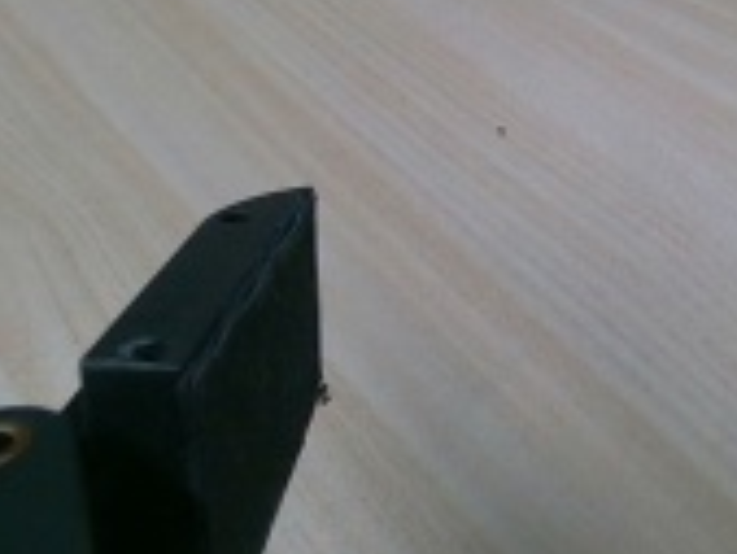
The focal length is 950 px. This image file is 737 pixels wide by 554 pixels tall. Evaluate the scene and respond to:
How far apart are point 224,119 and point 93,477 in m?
0.126

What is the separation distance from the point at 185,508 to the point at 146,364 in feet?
0.035

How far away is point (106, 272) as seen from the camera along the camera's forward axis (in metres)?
0.173

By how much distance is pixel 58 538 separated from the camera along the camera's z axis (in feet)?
0.196

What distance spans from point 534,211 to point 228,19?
86mm

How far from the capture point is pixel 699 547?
12.3 cm

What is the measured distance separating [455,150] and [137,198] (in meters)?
0.060

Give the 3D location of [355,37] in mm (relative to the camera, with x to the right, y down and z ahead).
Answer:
(-2, -49, 192)

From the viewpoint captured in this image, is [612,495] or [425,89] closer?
[612,495]

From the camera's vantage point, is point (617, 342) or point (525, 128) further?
point (525, 128)

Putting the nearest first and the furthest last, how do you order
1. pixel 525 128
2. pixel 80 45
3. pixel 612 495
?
pixel 612 495 → pixel 525 128 → pixel 80 45

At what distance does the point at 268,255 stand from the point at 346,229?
80mm

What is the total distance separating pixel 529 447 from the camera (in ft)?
0.447

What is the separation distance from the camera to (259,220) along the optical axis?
0.092 metres

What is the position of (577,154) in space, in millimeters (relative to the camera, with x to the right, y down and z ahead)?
(37, -21, 162)

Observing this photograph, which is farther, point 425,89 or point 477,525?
point 425,89

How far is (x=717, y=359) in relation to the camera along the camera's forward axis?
5.33 inches

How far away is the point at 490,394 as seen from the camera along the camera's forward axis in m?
0.142

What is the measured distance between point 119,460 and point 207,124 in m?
0.126

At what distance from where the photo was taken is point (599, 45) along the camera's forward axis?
0.175m

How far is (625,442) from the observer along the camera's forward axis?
0.436ft

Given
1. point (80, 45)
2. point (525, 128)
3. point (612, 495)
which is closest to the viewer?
point (612, 495)

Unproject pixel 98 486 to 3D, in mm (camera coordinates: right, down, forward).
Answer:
(-18, 14, 71)
